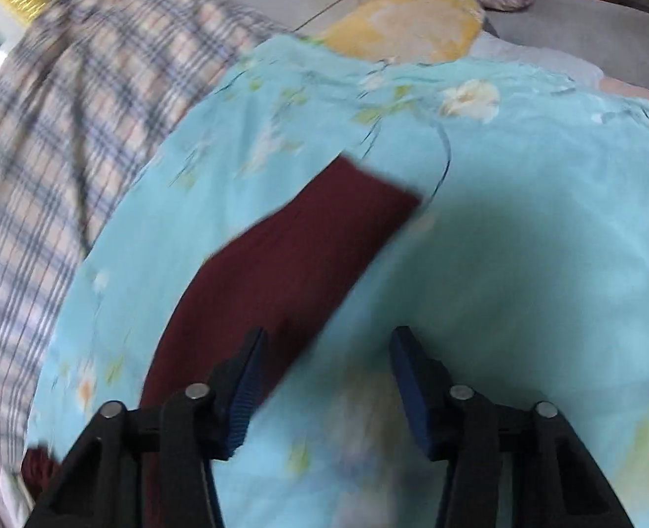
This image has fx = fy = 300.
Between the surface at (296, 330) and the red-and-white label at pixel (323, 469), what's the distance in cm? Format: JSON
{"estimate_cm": null}

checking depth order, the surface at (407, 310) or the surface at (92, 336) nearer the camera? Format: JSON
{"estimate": "surface at (407, 310)"}

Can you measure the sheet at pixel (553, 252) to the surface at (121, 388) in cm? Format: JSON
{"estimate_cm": 34.6}

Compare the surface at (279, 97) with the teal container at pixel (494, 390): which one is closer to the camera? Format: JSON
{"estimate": null}

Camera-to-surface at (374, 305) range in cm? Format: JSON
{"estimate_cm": 13.6}

